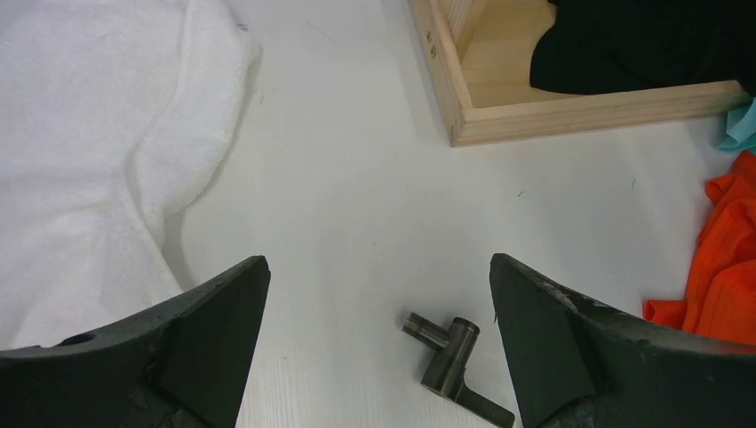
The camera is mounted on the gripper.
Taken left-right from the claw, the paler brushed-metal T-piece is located 6 centimeters to the right.
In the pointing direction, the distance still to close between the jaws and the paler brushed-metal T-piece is 4 centimeters.
